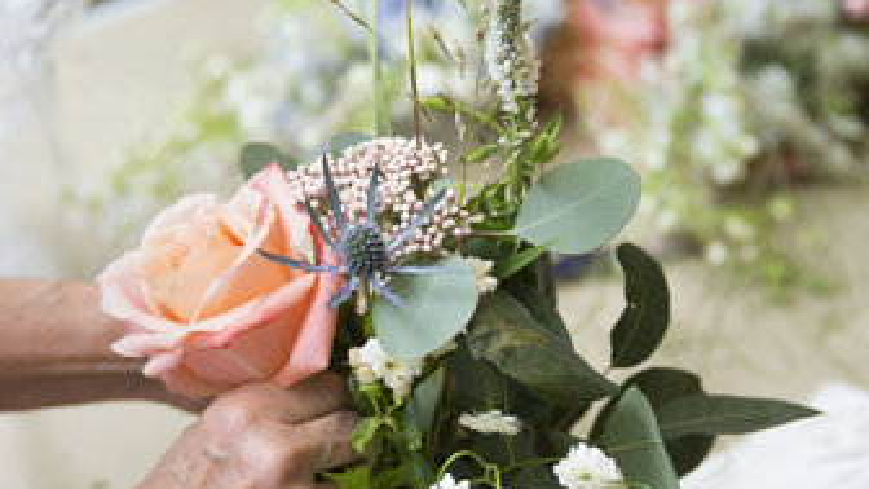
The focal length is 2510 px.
Of the point at column 179, row 316 and the point at column 784, row 371, the camera is closer to the point at column 179, row 316.
The depth of the peach rose located at column 223, row 293 is 90.3 cm.
Relative to the camera, the point at column 448, row 200 sits at a depth of 91.2 cm.
The z-distance from the camera to the point at column 53, row 448 is 123.4 cm.
